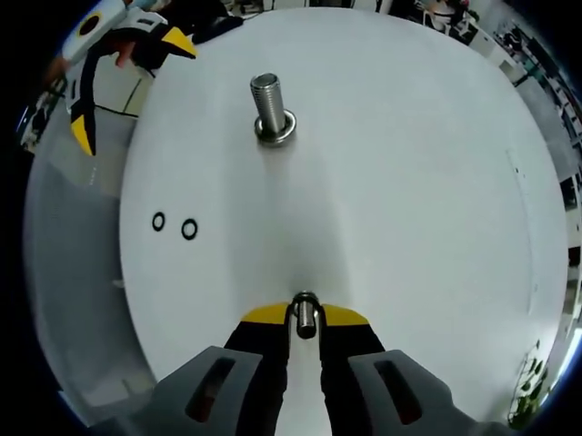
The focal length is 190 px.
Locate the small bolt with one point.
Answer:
(306, 316)

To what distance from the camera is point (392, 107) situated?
0.166 meters

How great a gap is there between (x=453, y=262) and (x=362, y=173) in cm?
12.3

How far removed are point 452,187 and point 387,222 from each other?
0.092 meters

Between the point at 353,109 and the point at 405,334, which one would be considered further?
the point at 353,109

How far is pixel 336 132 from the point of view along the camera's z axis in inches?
6.32

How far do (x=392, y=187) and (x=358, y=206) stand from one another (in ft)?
0.121

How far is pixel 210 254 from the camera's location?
14.6 cm

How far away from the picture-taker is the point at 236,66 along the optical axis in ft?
0.607

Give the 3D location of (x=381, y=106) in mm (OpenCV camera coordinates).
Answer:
(89, -124, 166)

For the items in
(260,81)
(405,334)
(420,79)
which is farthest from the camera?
(420,79)

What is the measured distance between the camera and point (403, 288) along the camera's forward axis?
0.444ft

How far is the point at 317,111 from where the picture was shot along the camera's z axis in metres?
0.165

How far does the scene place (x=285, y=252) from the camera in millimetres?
144

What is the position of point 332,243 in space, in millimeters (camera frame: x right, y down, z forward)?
(26, 16, 144)

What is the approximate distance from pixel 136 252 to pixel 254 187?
0.147m

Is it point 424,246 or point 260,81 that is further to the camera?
point 424,246

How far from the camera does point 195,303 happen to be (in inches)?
5.47
